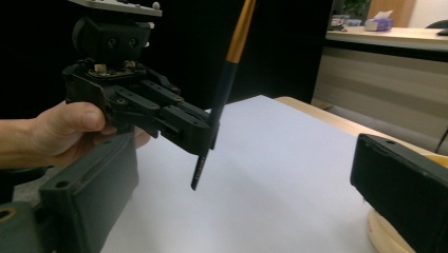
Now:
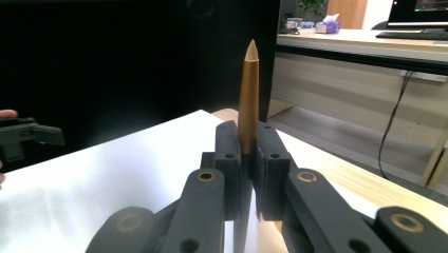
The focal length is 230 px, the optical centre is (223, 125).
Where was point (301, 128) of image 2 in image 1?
hidden
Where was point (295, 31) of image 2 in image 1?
[341, 28]
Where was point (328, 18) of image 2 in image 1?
[379, 15]
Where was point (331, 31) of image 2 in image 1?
[382, 28]
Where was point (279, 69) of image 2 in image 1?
[321, 66]
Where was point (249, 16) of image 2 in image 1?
[299, 10]
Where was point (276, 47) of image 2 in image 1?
[324, 42]
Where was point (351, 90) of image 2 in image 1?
[402, 90]
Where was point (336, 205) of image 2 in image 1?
on the gripper
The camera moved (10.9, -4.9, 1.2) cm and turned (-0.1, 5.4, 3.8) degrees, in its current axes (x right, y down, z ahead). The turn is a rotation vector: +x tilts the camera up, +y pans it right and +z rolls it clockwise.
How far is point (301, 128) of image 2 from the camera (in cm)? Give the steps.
Same point in image 1: hidden, so can't triangulate
Estimated depth ≈ 186.4 cm
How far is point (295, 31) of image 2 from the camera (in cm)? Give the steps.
Same point in image 1: (341, 28)
Lens distortion: small
Corrected for the turn = (341, 28) rotated by (0.1, -5.4, -3.8) degrees = (309, 25)
Parallax in x = 309 − 295 = 14 px
Pixels from centre = 309 − 223 = 86 px
Depth = (focal length × move right − pixels from centre × move ahead) / parallax = (230 × 10.9 − 86 × 1.2) / 14 = (2507 − 103.2) / 14 = 2403.8 / 14 = 171.7 cm
